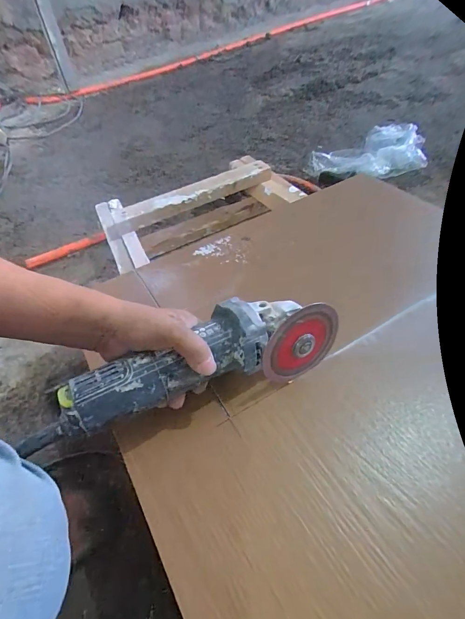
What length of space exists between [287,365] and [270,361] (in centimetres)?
2.3

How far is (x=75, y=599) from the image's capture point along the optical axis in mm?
404

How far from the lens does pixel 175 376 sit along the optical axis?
12.98 inches

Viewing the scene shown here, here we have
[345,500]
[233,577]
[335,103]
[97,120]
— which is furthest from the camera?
[97,120]

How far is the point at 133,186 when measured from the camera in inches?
37.27

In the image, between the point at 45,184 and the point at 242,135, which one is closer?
the point at 45,184

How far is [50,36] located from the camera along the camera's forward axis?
4.161ft

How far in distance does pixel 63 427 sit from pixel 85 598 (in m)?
0.261

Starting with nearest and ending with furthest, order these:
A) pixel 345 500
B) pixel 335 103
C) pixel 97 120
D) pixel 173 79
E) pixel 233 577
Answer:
1. pixel 233 577
2. pixel 345 500
3. pixel 335 103
4. pixel 97 120
5. pixel 173 79

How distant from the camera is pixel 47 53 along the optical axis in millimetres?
1312

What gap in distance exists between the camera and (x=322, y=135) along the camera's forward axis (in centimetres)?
108.4

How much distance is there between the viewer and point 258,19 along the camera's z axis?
1.742 meters

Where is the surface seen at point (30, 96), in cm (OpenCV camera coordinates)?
(-77.2, -81.6, 132.8)

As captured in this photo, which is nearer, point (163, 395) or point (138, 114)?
point (163, 395)

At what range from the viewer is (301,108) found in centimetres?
114.9

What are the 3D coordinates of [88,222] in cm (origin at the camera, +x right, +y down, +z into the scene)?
(-36.2, -21.8, 87.1)

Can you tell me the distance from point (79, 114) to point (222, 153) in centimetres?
58.6

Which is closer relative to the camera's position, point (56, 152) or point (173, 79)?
point (56, 152)

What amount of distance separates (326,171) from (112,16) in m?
1.120

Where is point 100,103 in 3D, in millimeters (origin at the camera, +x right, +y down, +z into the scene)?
(-484, -760, 1276)

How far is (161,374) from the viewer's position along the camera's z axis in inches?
12.72

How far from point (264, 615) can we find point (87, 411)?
0.211 m

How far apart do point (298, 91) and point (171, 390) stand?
49.73 inches
